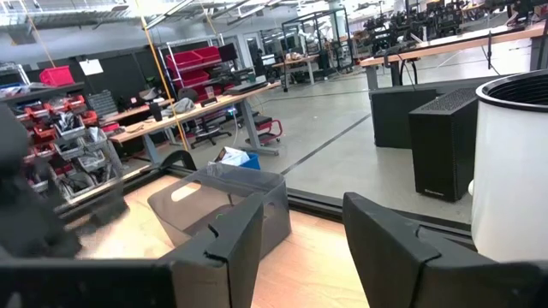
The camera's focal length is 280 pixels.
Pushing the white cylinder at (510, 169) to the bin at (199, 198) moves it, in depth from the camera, farther
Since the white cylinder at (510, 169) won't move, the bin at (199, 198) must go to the right in the image to meet it.
